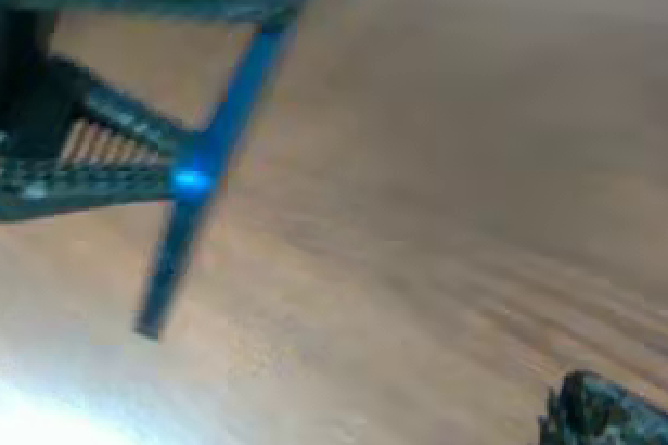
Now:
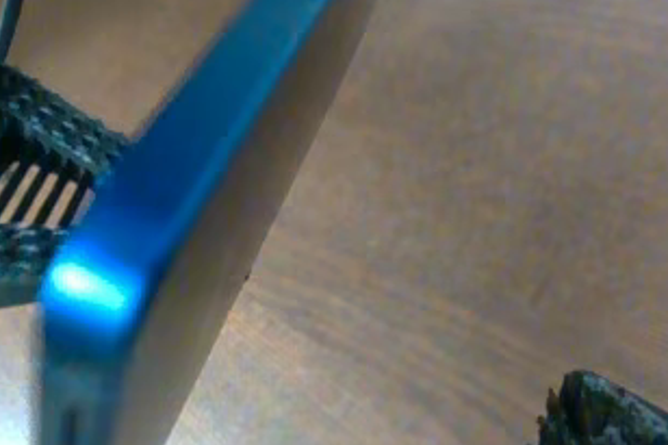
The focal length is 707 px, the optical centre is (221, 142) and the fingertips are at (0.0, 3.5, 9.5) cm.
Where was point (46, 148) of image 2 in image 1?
[101, 112]
